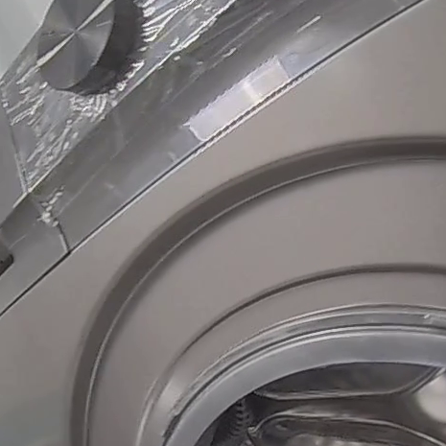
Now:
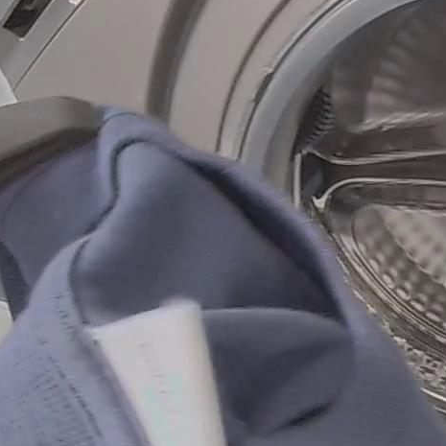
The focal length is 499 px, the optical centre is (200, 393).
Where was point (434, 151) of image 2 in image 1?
[360, 392]
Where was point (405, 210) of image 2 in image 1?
[333, 440]
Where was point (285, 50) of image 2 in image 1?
[192, 396]
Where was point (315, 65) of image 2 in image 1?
[220, 414]
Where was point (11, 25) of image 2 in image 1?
out of view
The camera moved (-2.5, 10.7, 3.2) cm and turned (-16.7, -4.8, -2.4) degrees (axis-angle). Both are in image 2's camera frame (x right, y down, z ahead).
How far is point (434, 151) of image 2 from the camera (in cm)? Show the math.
Same point in image 1: (360, 392)
Lens distortion: too large to triangulate
Depth ≈ 47.0 cm
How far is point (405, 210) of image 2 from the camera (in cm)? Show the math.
Same point in image 1: (333, 440)
Lens distortion: too large to triangulate
Depth ≈ 53.8 cm
